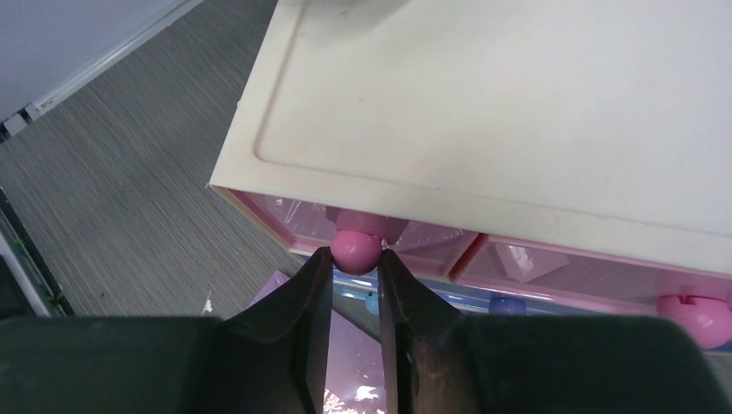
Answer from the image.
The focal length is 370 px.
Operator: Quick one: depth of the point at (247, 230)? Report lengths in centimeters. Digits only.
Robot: 35.6
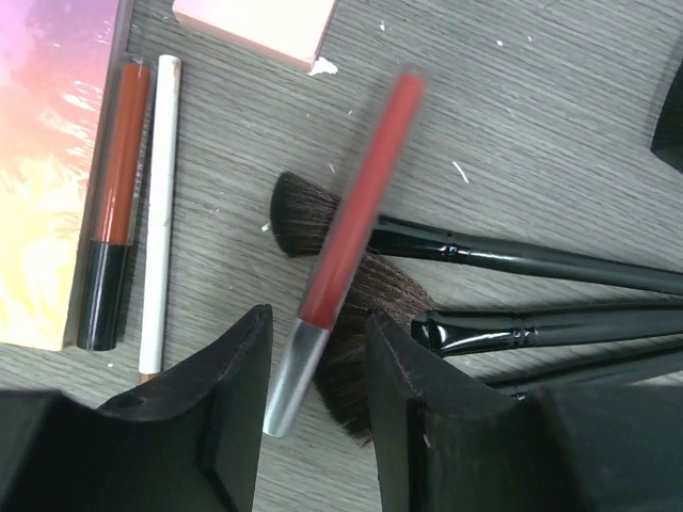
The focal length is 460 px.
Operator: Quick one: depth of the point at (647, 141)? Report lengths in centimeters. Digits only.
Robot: 18.3
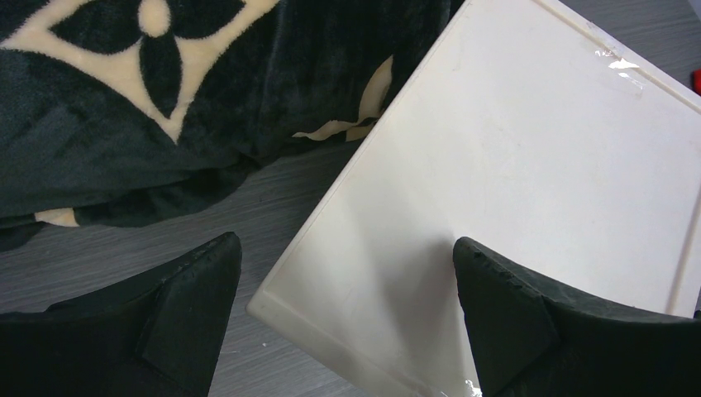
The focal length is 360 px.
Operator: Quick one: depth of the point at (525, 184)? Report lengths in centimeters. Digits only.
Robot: 16.6
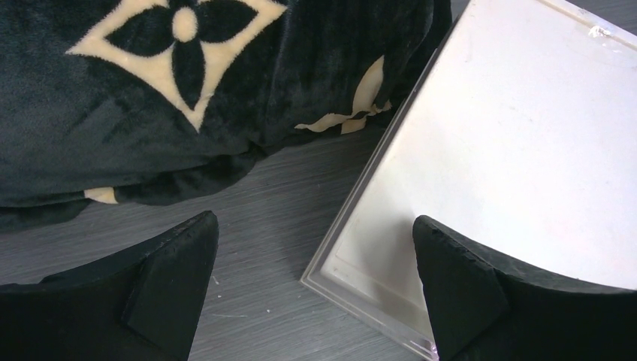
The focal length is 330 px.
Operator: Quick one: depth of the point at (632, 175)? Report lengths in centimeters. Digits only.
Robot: 17.4
